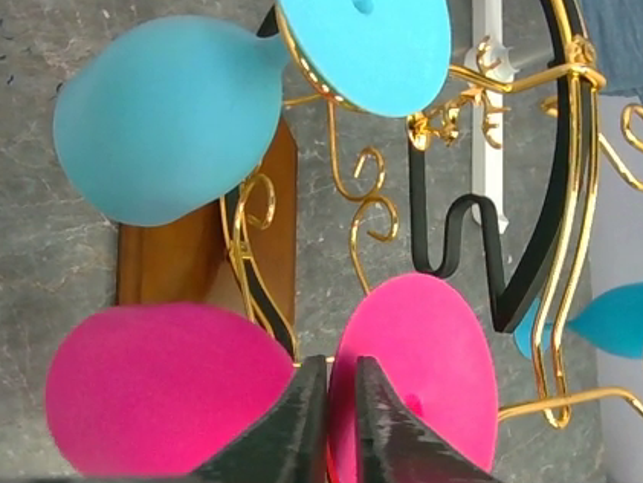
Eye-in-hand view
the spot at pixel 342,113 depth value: 21.4 inches
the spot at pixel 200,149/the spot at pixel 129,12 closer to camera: the spot at pixel 200,149
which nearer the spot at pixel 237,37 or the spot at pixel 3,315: the spot at pixel 237,37
